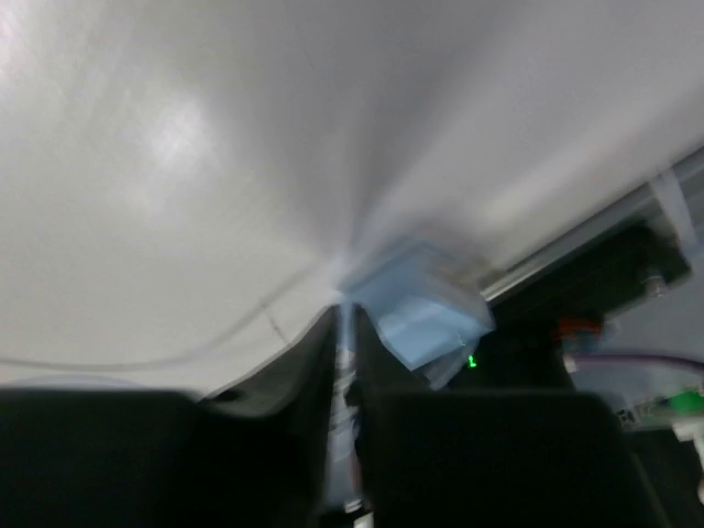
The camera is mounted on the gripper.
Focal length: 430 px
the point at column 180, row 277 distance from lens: 14.7 cm
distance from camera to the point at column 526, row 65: 10.4 cm
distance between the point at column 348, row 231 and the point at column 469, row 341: 10.5 cm
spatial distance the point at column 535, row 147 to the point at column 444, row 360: 13.0 cm
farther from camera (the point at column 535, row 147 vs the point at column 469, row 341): the point at column 469, row 341
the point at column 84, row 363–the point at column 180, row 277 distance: 7.7 cm
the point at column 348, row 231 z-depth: 14.4 cm
